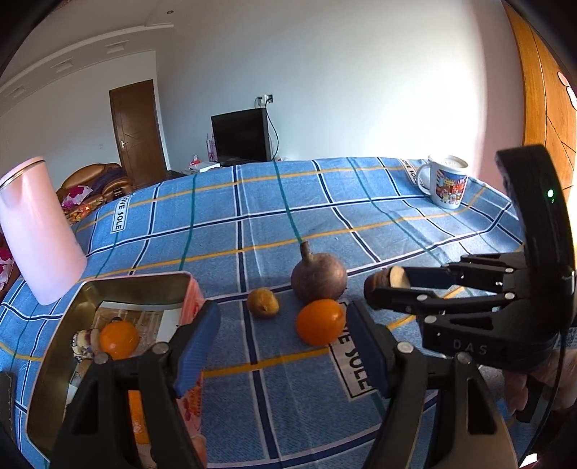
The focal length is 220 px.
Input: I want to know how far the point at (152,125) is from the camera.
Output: About 3.19m.
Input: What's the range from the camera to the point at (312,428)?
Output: About 0.11m.
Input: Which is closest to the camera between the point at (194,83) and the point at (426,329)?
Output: The point at (426,329).
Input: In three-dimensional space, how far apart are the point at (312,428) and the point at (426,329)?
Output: About 0.10m.
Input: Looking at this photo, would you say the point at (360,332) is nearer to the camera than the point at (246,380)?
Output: Yes.
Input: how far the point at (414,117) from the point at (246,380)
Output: About 1.25m.
